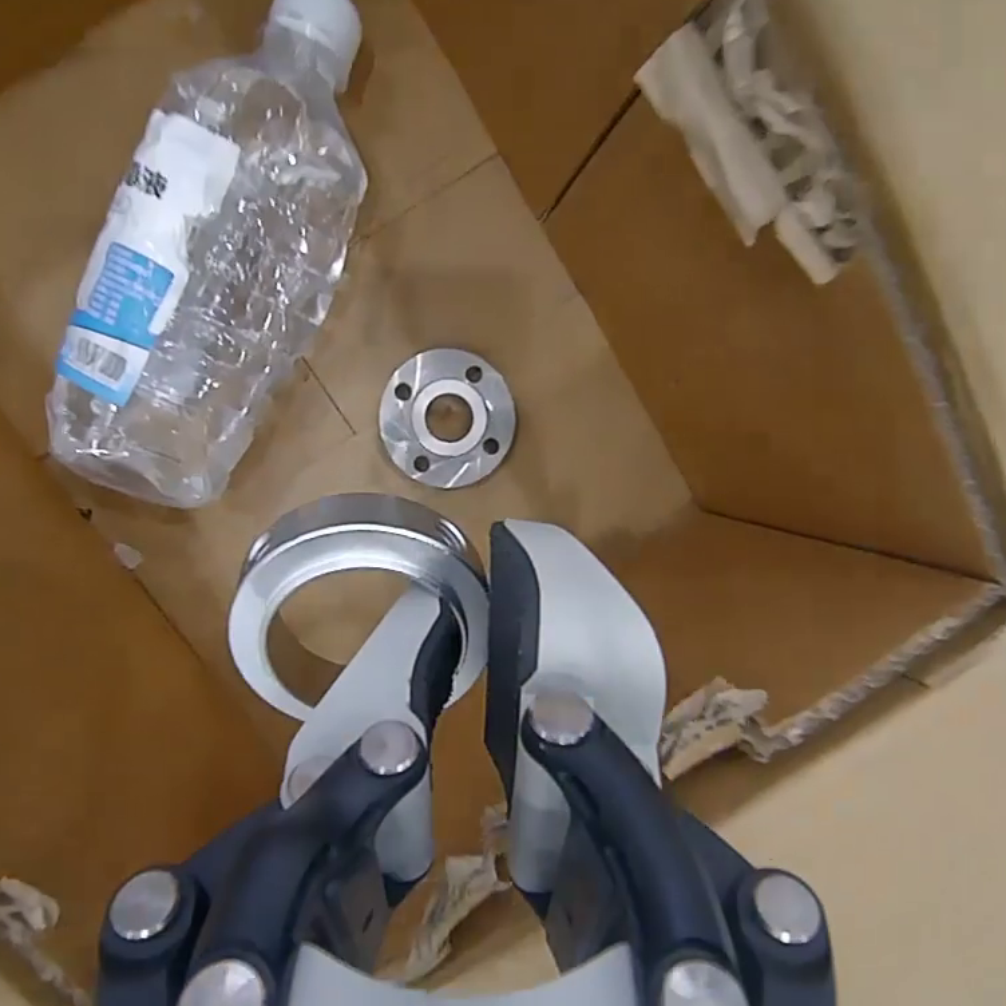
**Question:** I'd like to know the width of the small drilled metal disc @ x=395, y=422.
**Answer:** The small drilled metal disc @ x=395, y=422: about 5.8 centimetres.

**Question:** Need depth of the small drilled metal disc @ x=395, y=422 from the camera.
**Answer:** The camera is 27.0 centimetres from the small drilled metal disc @ x=395, y=422.

